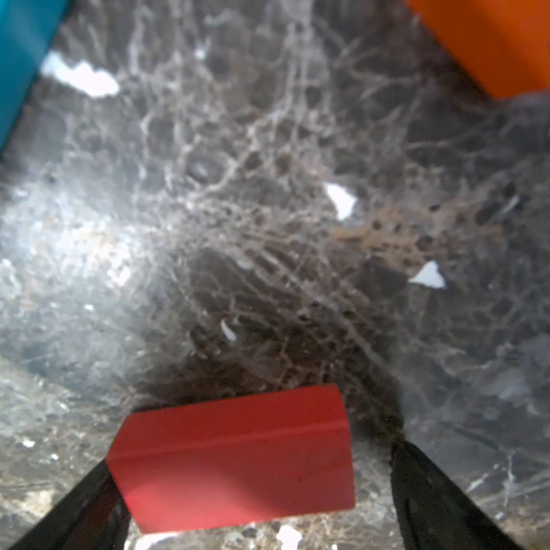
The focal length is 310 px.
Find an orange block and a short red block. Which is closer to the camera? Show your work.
Orange block: pixel (518, 42), depth ~ 4.6 cm
Short red block: pixel (249, 459), depth ~ 7.6 cm
Comparison: 4.6 < 7.6
Closer: orange block
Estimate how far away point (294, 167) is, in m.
0.064
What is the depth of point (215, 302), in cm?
7.6
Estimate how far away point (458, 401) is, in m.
0.086
